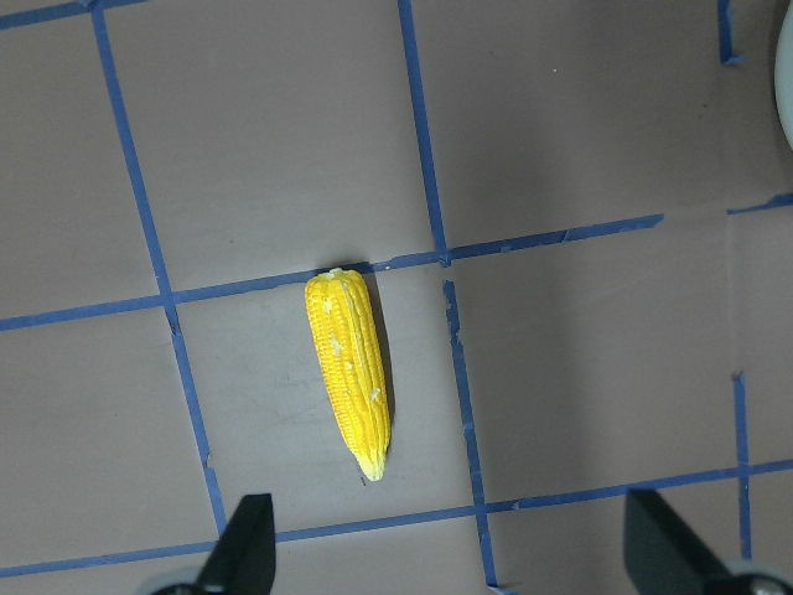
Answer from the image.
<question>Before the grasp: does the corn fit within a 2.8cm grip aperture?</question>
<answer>no</answer>
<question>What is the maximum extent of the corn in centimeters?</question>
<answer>~18.7cm</answer>
